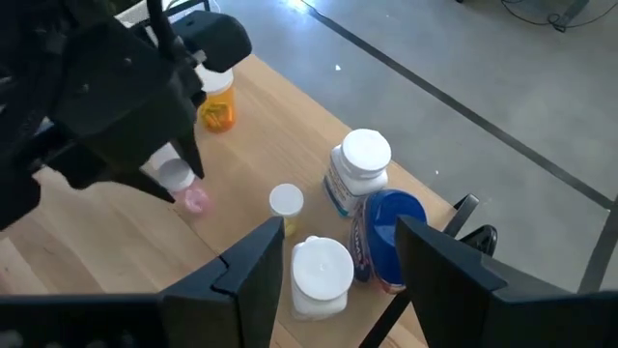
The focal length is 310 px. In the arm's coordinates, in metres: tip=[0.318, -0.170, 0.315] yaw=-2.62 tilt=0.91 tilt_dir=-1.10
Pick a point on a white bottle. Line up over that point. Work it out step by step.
White bottle: pixel (322, 275)
Where the gripper would land: (320, 285)
Error right in the image ≈ 0.001 m
Error up in the image ≈ 0.006 m
Image right, in the arm's axes = (cos(yaw), sin(yaw)) = (cos(-2.62), sin(-2.62)) = (-0.867, -0.498)
Image up, in the arm's axes = (-sin(yaw), cos(yaw)) = (0.498, -0.867)
Move = error right × image right + error up × image up = 0.001 × (-0.867, -0.498) + 0.006 × (0.498, -0.867) = (0.002, -0.006) m
Target = tip + move = (0.318, -0.170) + (0.002, -0.006) = (0.320, -0.176) m
Distance to move = √(0.002² + (-0.006)²) = 0.006 m
Lined up to begin with (within 0.02 m)? 0.006 < 0.02, so yes
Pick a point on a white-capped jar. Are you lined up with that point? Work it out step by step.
White-capped jar: pixel (359, 169)
Where the gripper would land: (320, 285)
Error right in the image ≈ 0.031 m
Error up in the image ≈ 0.086 m
Image right, in the arm's axes = (cos(yaw), sin(yaw)) = (cos(-2.62), sin(-2.62)) = (-0.867, -0.498)
Image up, in the arm's axes = (-sin(yaw), cos(yaw)) = (0.498, -0.867)
Move = error right × image right + error up × image up = 0.031 × (-0.867, -0.498) + 0.086 × (0.498, -0.867) = (0.016, -0.090) m
Target = tip + move = (0.318, -0.170) + (0.016, -0.090) = (0.334, -0.260) m
Distance to move = √(0.016² + (-0.090)²) = 0.091 m
Lined up (within 0.02 m)? 0.091 ≥ 0.02, so no
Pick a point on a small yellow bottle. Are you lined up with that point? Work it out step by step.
Small yellow bottle: pixel (286, 205)
Where the gripper would land: (320, 285)
Error right in the image ≈ -0.024 m
Error up in the image ≈ 0.063 m
Image right, in the arm's axes = (cos(yaw), sin(yaw)) = (cos(-2.62), sin(-2.62)) = (-0.867, -0.498)
Image up, in the arm's axes = (-sin(yaw), cos(yaw)) = (0.498, -0.867)
Move = error right × image right + error up × image up = -0.024 × (-0.867, -0.498) + 0.063 × (0.498, -0.867) = (0.052, -0.043) m
Target = tip + move = (0.318, -0.170) + (0.052, -0.043) = (0.370, -0.213) m
Distance to move = √(0.052² + (-0.043)²) = 0.067 m
Lined up (within 0.02 m)? 0.067 ≥ 0.02, so no
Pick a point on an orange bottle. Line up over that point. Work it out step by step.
Orange bottle: pixel (217, 108)
Where the gripper would land: (320, 285)
Error right in the image ≈ -0.097 m
Error up in the image ≈ 0.175 m
Image right, in the arm's axes = (cos(yaw), sin(yaw)) = (cos(-2.62), sin(-2.62)) = (-0.867, -0.498)
Image up, in the arm's axes = (-sin(yaw), cos(yaw)) = (0.498, -0.867)
Move = error right × image right + error up × image up = -0.097 × (-0.867, -0.498) + 0.175 × (0.498, -0.867) = (0.171, -0.103) m
Target = tip + move = (0.318, -0.170) + (0.171, -0.103) = (0.489, -0.273) m
Distance to move = √(0.171² + (-0.103)²) = 0.200 m
Lined up to begin with (within 0.02 m)? 0.200 ≥ 0.02, so no
